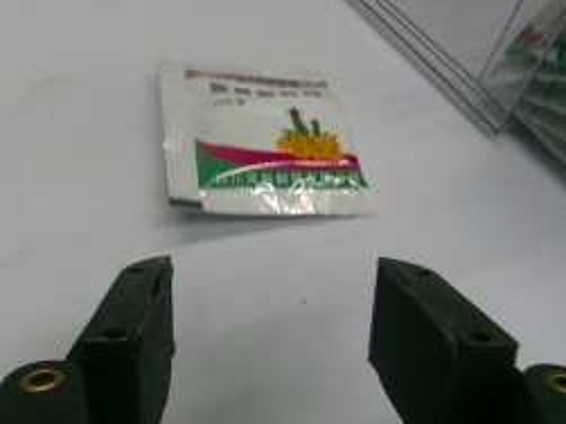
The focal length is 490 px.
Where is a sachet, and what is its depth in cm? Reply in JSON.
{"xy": [267, 152], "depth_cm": 17.3}
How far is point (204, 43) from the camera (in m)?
0.22
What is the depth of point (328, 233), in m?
0.16
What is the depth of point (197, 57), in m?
0.21
